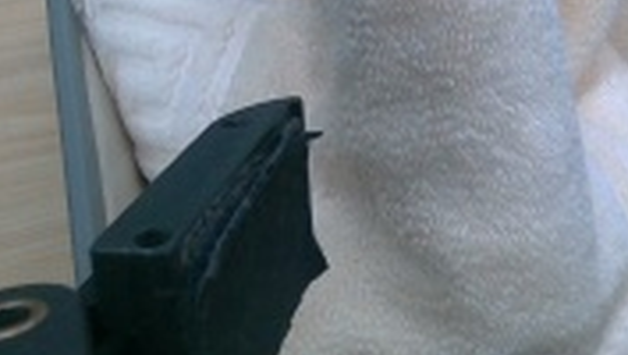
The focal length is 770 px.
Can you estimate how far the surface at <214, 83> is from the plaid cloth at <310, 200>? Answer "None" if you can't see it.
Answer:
None
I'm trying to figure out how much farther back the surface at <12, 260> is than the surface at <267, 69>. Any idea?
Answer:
The difference in camera distance, the surface at <12, 260> minus the surface at <267, 69>, is 6 centimetres.
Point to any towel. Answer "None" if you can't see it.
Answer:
<480, 140>
